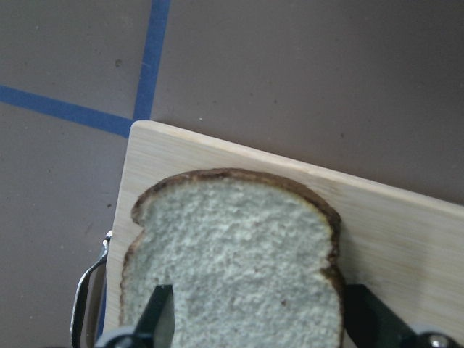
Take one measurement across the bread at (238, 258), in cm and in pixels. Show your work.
Physical span ≈ 9.3 cm
Endpoints: (125, 258), (336, 258)
Span in the image = 336 - 125 = 211 px
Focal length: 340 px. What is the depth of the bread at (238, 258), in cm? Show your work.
Depth = focal length * physical span / span in the image = 340 * 9.3 / 211 = 15.0 cm
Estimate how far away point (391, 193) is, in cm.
13.3
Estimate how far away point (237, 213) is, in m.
0.136
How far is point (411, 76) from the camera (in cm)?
13.6
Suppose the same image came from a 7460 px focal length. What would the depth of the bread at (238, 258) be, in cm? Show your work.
Depth = focal length * physical span / span in the image = 7460 * 9.3 / 211 = 328.8 cm
